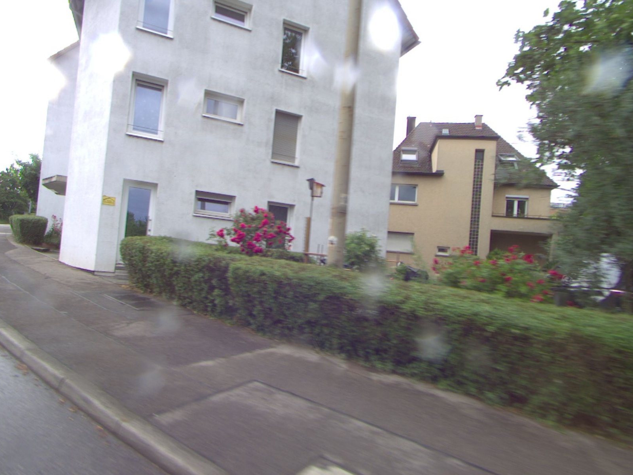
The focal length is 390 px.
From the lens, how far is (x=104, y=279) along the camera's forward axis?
9.37 meters

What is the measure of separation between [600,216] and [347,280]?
131 inches

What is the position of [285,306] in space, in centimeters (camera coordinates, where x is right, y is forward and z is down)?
(-44, 539, 92)

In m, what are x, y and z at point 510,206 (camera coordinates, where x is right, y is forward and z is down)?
(14.57, 30.07, -2.26)

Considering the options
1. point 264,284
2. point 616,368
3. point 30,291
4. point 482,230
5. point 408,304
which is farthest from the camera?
point 482,230

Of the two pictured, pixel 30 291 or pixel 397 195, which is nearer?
pixel 30 291

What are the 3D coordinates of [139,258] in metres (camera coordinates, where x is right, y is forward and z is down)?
(-3.61, 7.83, 0.41)

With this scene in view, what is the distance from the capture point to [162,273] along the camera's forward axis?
7.60 metres

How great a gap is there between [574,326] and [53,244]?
61.9 feet

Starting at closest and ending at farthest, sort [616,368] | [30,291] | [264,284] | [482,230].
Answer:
[616,368] → [264,284] → [30,291] → [482,230]

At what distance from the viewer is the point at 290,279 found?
5329 millimetres

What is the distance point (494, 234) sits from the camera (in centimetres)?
2595

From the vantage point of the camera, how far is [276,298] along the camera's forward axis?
5590mm

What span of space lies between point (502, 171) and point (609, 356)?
3.29m

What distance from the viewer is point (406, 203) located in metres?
25.4

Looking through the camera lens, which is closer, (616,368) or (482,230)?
(616,368)

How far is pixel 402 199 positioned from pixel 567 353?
26.3 meters

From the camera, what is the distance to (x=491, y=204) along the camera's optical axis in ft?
80.1

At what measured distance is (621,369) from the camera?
11.1 ft

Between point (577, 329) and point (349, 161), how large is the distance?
3.53m

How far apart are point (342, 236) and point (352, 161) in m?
1.10

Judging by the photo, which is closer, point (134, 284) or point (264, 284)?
point (264, 284)

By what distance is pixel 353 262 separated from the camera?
253 inches
